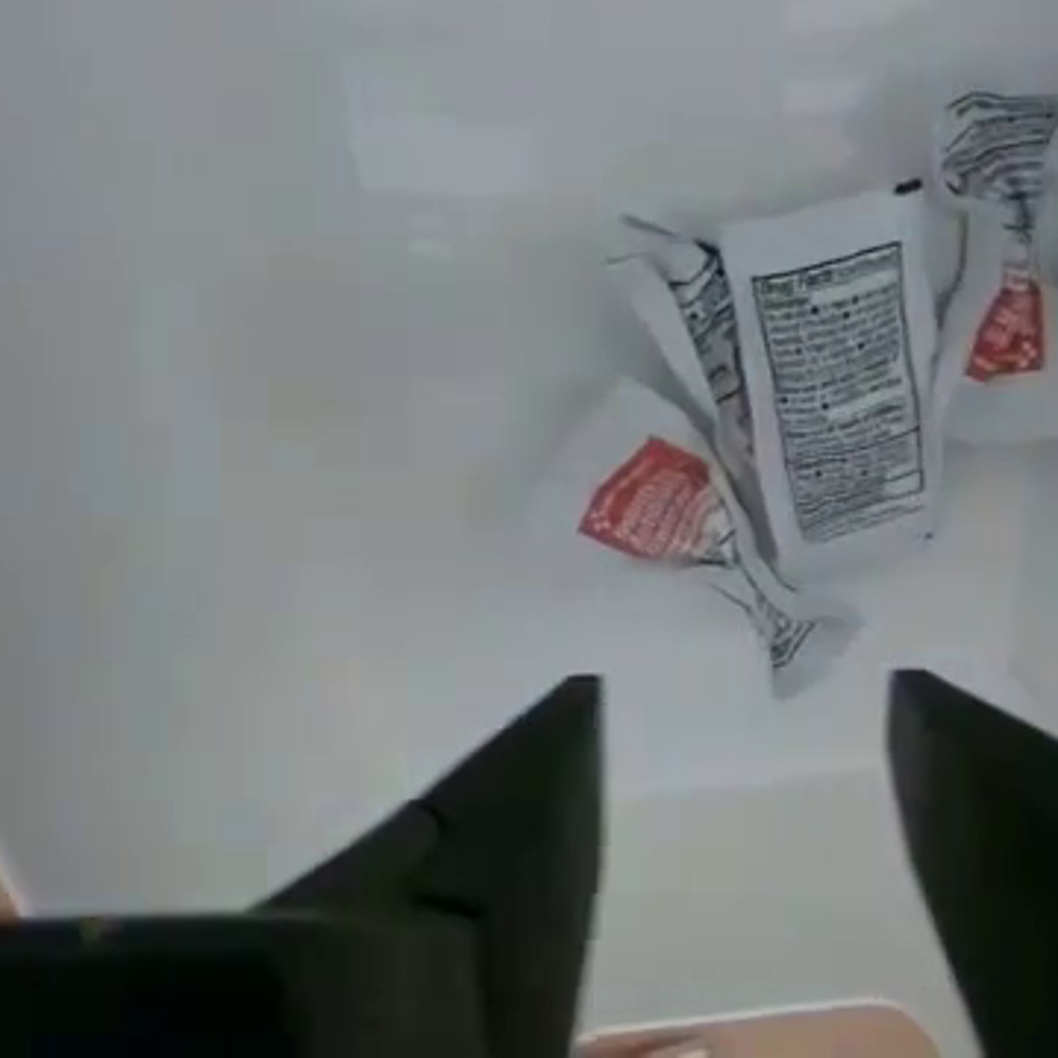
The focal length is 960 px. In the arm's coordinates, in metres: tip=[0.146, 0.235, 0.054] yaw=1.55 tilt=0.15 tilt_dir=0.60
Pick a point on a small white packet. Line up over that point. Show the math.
Small white packet: at (633, 498)
Going straight down, the gripper lands at: (690, 525)
Gap right in the picture ≈ -0.009 m
Gap up in the picture ≈ 0.005 m
Picture right, in the arm's axes = (cos(yaw), sin(yaw)) = (cos(1.55), sin(1.55)) = (0.021, 1.000)
Picture up, in the arm's axes = (-sin(yaw), cos(yaw)) = (-1.000, 0.021)
Move = gap right * picture right + gap up * picture up = -0.009 * (0.021, 1.000) + 0.005 * (-1.000, 0.021) = (-0.005, -0.009) m
Target = tip + move = (0.146, 0.235) + (-0.005, -0.009) = (0.141, 0.226) m
Length of the move = sqrt((-0.005)^2 + (-0.009)^2) = 0.010 m
Lined up to begin with (within 0.02 m)? 0.010 < 0.02, so yes
